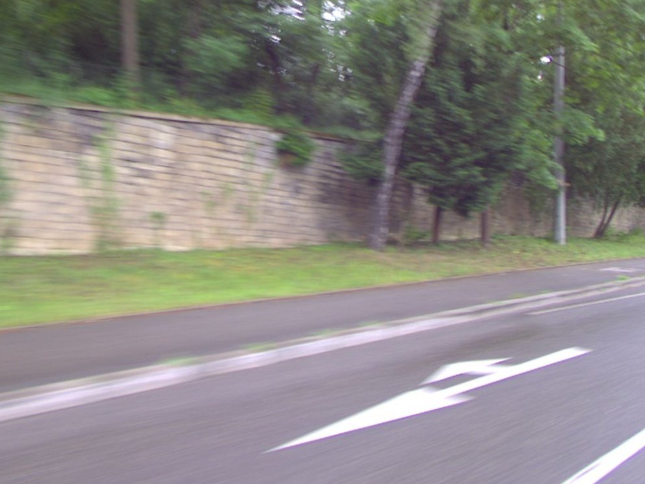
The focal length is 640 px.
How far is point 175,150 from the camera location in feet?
48.3

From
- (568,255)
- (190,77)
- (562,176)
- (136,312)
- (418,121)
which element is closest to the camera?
(136,312)

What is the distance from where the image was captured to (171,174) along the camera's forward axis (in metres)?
14.6

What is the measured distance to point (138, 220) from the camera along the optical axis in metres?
14.0

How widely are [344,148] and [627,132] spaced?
1403cm

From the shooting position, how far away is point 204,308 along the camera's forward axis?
8899 millimetres

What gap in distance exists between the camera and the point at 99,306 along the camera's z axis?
833 cm

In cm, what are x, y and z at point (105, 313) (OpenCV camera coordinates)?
(-282, 90, 812)

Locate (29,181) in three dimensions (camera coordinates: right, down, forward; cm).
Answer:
(-578, -114, 1205)

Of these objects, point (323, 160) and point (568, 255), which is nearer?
point (323, 160)

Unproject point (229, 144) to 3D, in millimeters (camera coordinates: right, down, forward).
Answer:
(-2329, -2361, 15927)

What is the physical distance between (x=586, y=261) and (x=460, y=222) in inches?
215

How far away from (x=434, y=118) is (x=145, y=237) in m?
7.65

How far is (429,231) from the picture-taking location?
22.2 metres

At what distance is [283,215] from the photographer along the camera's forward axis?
57.5 feet

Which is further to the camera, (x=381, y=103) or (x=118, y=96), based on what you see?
(x=381, y=103)

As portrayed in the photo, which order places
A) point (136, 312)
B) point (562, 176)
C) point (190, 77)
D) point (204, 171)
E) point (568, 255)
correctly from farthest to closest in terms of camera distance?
point (562, 176), point (568, 255), point (190, 77), point (204, 171), point (136, 312)

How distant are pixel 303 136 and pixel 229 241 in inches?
144

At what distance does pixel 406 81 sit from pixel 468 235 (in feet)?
31.6

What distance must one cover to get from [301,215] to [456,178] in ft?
13.9

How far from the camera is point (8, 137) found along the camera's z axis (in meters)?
11.7

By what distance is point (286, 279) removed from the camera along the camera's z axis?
11989 millimetres

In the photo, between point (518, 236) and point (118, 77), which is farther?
point (518, 236)
